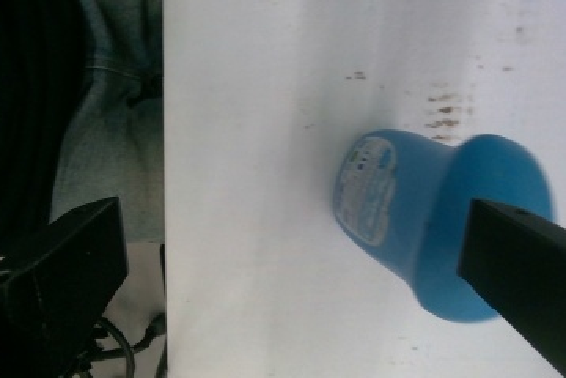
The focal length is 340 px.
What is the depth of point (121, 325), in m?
1.066
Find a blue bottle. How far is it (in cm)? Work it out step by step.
Pixel: (411, 180)
Edge pixels: (398, 275), (478, 136)
Apparent span = √((478 - 398)² + (275 - 136)²) = 160 px
Real span ≈ 7.5 cm
Depth = focal length · real span / apparent span = 340 · 7.5 / 160 = 15.9 cm
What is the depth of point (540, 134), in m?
0.296
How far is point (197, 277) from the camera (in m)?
0.309
